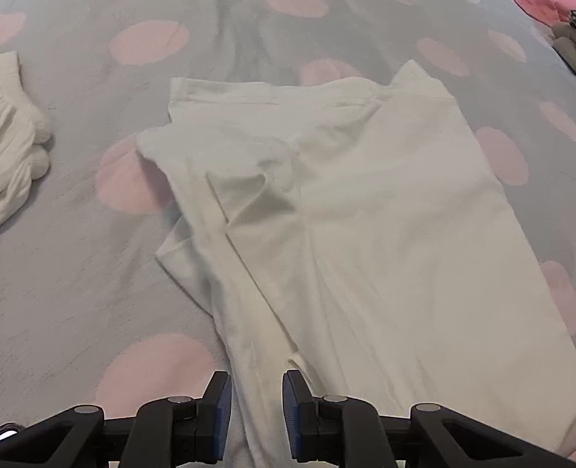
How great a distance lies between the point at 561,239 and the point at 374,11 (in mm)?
346

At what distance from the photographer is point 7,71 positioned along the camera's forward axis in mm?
277

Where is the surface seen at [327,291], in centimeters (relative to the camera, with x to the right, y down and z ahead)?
(2.2, 3.2, 23.6)

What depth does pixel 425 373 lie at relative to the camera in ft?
0.76

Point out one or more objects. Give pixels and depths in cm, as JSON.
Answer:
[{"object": "cream shirt", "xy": [372, 218], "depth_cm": 27.7}]

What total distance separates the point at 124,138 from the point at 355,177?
0.17m

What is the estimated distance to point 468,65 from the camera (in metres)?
0.47

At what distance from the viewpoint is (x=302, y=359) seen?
21.2 centimetres

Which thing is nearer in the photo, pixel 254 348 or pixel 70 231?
pixel 254 348

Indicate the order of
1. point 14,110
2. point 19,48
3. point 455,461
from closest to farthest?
point 455,461, point 14,110, point 19,48

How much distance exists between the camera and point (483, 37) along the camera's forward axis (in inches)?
21.05

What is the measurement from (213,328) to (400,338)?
4.35 inches

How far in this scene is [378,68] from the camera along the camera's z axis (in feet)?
1.34

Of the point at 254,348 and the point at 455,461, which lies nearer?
the point at 455,461

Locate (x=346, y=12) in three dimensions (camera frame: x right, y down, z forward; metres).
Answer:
(0.072, -0.266, 0.460)

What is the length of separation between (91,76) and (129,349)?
234 mm

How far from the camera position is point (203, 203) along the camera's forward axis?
0.23m

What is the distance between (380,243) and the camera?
0.27 m
